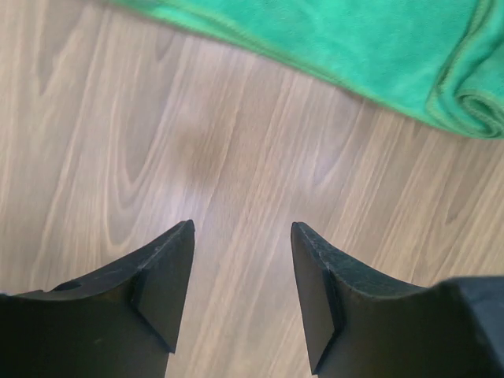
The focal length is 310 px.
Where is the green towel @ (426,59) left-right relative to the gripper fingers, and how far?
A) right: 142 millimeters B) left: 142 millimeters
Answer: A
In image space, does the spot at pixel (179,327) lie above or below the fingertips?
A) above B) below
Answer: B
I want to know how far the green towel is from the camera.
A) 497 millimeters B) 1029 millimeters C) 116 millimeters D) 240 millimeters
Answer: D
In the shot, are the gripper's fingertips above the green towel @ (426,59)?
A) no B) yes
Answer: A
